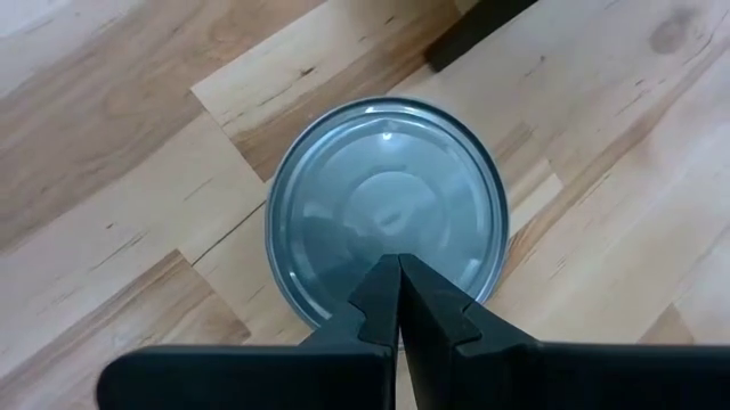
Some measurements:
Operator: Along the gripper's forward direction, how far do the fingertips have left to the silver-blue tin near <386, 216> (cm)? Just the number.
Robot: 2.7
